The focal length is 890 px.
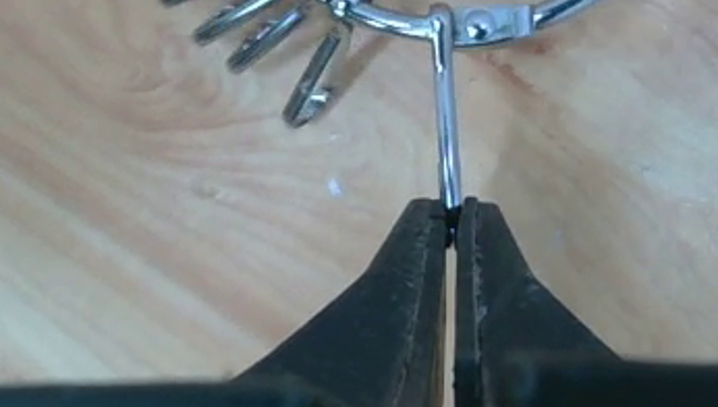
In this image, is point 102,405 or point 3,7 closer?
point 102,405

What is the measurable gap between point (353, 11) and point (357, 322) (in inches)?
3.51

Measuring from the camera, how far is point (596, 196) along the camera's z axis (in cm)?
17.3

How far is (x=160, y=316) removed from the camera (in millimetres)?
199

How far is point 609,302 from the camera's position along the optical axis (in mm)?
178

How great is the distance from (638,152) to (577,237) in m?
0.021

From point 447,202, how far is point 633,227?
0.156 ft

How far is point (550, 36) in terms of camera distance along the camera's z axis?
168 millimetres

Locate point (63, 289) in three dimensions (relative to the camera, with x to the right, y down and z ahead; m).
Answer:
(-0.063, 0.018, 0.202)

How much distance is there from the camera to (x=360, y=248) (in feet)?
0.610

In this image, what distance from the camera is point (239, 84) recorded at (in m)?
0.183

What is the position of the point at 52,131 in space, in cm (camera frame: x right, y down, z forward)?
(-6.4, -1.6, 19.4)

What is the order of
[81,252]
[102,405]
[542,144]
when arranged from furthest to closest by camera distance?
[81,252] → [542,144] → [102,405]

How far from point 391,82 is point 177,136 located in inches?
1.83

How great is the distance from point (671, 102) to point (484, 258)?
7.4cm

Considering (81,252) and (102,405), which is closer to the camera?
(102,405)

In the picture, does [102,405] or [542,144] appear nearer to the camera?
[102,405]

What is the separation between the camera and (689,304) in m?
0.174

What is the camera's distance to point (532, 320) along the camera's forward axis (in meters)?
0.092

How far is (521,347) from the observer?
86 mm

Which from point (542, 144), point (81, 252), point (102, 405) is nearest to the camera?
point (102, 405)

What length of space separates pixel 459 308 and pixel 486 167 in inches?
3.25

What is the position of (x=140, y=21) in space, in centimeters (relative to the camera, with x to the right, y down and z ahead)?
(-4.4, -3.7, 18.4)
